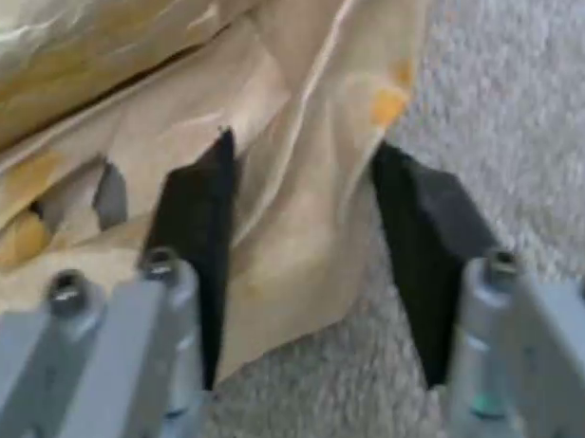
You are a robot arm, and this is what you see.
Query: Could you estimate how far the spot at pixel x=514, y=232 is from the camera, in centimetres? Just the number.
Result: 15
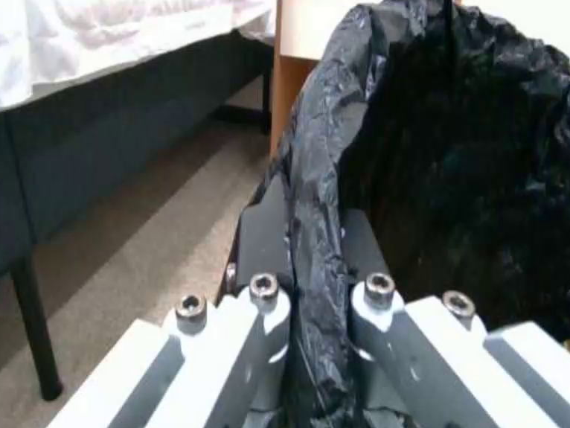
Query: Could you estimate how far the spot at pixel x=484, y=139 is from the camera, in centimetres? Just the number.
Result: 19
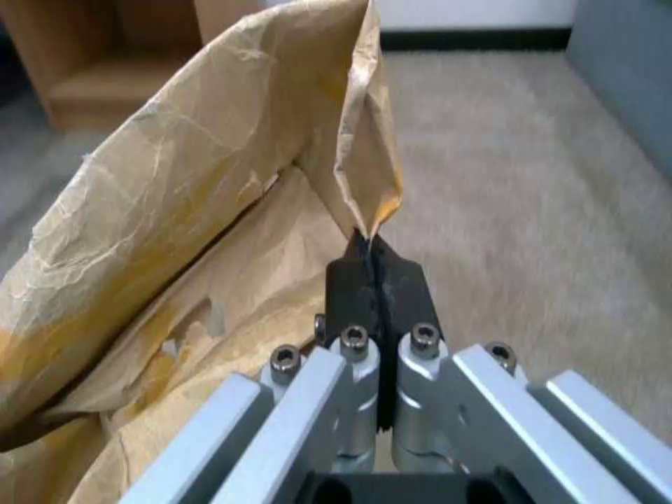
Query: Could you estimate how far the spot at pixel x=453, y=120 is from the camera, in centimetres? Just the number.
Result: 72
